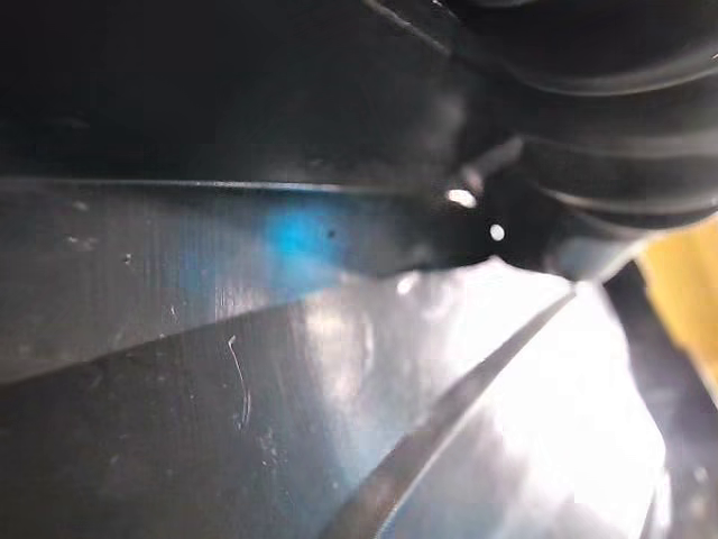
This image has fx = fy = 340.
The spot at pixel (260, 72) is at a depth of 0.058 meters.
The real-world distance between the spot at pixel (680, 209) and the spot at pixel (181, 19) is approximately 0.093 meters.
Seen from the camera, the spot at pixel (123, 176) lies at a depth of 0.069 meters.
